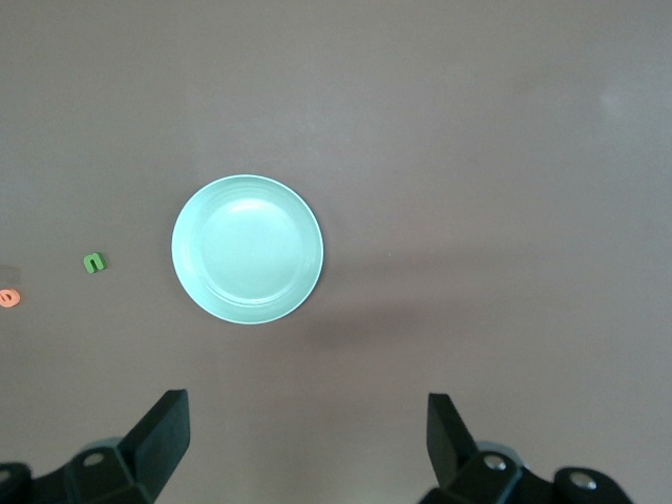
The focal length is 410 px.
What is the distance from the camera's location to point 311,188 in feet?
1.791

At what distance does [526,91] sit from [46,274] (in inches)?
27.45

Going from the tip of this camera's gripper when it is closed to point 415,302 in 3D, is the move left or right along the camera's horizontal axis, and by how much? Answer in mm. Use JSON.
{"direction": "right", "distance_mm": 118}

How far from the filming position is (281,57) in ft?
1.710

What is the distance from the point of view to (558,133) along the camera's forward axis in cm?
53.7

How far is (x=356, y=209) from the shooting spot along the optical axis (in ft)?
1.806

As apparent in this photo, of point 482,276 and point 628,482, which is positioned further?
point 628,482

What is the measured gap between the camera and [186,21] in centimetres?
51.4

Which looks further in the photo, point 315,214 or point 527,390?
point 527,390

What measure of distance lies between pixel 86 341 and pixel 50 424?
14.3 cm

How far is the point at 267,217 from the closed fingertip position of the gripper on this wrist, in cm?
40.6

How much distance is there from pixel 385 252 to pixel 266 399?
0.900 ft

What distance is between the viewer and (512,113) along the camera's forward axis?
1.748 ft

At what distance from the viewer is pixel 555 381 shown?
0.585 m

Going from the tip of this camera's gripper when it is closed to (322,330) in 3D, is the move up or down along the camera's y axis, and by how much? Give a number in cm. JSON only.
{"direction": "down", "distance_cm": 4.8}

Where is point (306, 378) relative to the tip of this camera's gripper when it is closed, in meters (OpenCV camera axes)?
(-0.036, 0.120, 0.420)

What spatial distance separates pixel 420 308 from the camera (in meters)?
0.570

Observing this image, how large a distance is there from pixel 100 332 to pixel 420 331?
1.492 feet

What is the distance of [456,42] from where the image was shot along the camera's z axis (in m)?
0.520

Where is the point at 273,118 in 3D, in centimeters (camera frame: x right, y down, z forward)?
(-8.6, -17.8, 53.2)

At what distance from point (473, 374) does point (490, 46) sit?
0.446m

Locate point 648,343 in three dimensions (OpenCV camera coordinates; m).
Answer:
(0.445, 0.130, 0.579)

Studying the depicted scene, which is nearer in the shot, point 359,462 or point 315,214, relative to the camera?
point 315,214

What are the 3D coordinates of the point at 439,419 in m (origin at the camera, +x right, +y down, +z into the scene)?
(0.032, 0.053, 0.129)

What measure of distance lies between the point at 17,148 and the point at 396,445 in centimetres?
66.8
